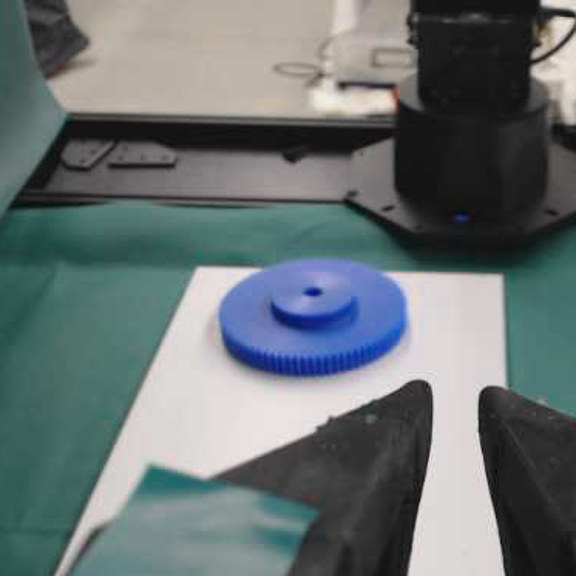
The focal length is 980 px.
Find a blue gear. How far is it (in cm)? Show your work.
Pixel: (306, 317)
Edge pixels: (220, 318), (406, 318)
Span in the image = 406 − 220 = 186 px
Actual span ≈ 11.9 cm
Depth = focal length × actual span / span in the image = 980 × 11.9 / 186 = 62.7 cm
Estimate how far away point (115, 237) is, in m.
0.73
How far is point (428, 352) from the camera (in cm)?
63.5
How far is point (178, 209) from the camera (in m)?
0.76
